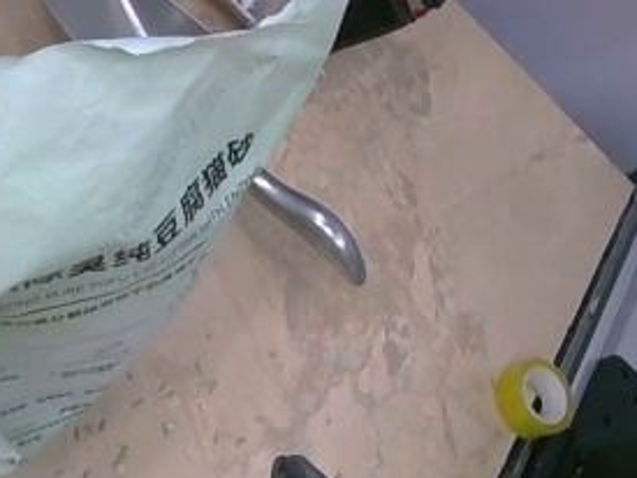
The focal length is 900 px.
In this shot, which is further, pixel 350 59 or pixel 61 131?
pixel 350 59

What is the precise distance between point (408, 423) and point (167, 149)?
322 mm

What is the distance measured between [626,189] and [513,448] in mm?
255

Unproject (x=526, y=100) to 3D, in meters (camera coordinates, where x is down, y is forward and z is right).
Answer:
(-0.098, 0.699, 0.148)

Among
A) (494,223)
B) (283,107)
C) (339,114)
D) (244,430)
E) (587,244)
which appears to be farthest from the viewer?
(587,244)

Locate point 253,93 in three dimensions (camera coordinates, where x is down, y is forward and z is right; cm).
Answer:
(-4.2, 26.9, -2.0)

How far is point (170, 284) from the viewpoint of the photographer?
289 mm

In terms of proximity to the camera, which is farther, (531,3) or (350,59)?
(531,3)

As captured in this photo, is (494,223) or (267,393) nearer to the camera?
(267,393)

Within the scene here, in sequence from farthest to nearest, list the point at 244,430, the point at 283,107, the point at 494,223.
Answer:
the point at 494,223
the point at 244,430
the point at 283,107

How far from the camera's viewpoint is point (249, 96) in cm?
26.8

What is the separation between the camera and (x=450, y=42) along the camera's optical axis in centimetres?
67.4

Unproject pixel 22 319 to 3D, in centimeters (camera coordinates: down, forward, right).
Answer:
(2.4, 26.2, -8.9)

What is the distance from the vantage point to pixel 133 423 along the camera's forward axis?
0.429 metres

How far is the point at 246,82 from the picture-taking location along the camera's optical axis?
0.262 metres

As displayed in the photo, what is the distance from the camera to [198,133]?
10.13 inches

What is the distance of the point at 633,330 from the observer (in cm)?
65.7

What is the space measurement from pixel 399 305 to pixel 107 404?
0.201 m

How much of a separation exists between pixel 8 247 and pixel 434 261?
0.398 meters

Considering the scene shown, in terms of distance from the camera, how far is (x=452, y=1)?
2.275ft

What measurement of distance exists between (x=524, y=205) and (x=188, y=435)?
1.034 ft

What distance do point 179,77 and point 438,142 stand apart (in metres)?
0.409

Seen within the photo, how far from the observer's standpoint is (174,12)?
504mm
